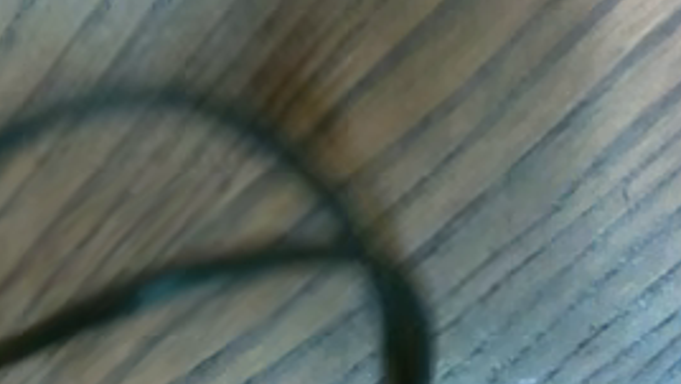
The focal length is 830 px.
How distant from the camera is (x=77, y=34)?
132 mm

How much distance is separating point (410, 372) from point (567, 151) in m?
0.047

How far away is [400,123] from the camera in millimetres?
142

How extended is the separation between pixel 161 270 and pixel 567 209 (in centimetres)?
7.0

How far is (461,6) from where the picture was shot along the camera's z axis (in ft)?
0.450

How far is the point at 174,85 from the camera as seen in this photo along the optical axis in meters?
0.137

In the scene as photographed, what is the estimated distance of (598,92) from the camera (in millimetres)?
143

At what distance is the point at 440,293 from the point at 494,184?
0.070 ft

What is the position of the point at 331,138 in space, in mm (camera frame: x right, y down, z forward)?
(-2, -9, 142)

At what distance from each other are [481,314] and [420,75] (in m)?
0.044

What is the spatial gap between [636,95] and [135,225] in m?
0.086

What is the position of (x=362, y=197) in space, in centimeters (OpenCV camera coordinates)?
(0.3, 0.1, 14.5)

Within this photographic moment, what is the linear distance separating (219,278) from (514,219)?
0.051 metres

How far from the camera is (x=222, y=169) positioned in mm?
142

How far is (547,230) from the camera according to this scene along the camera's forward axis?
0.491 feet

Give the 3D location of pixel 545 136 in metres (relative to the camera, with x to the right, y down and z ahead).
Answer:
(0.033, -0.009, 0.145)

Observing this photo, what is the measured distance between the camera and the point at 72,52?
0.437ft

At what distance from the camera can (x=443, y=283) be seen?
151mm

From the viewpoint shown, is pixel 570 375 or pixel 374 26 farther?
pixel 570 375
